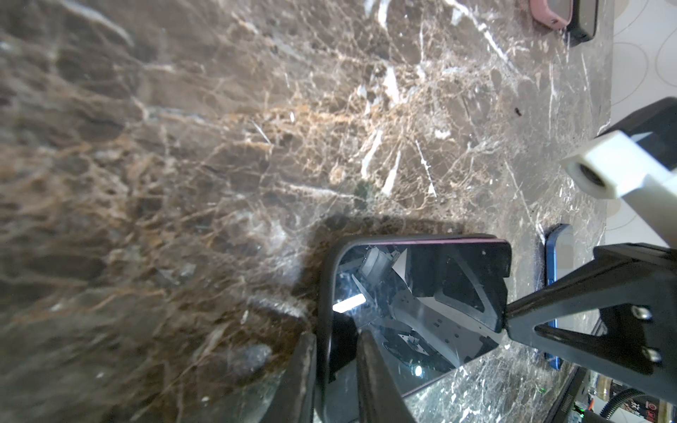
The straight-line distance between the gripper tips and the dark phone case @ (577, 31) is 0.387 metres.
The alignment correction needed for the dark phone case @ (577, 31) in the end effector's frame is 0.266 metres right and 0.136 metres up.
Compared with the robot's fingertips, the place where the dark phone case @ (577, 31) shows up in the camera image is higher.
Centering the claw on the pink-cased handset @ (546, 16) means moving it 0.187 metres right and 0.137 metres up.
